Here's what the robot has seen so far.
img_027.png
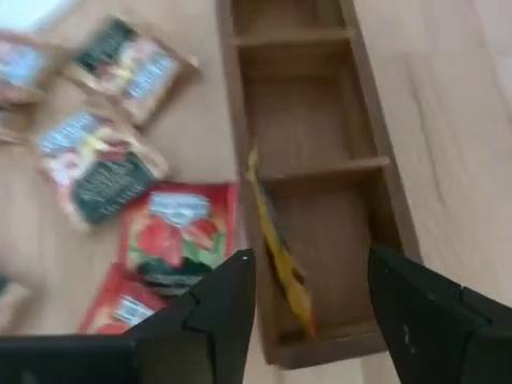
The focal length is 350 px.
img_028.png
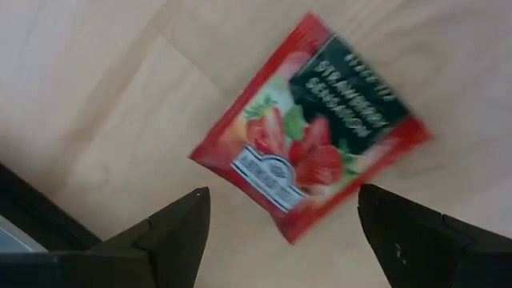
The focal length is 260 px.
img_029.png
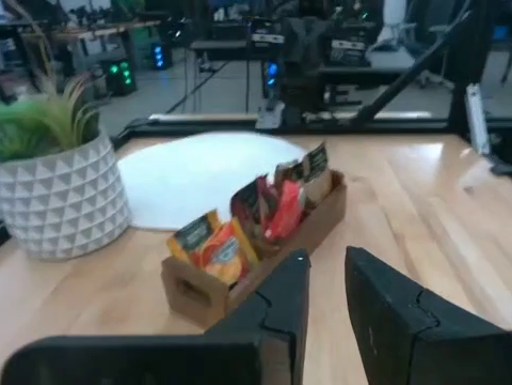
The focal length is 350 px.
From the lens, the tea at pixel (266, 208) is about 35 centimeters away.
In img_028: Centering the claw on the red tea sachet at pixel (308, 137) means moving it 1 centimeter right and 2 centimeters up.
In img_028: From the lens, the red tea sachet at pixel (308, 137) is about 11 centimeters away.
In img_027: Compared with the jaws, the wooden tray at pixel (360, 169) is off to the right.
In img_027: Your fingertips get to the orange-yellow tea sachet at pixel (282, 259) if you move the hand 1 centimeter left, 2 centimeters down and 4 centimeters forward.
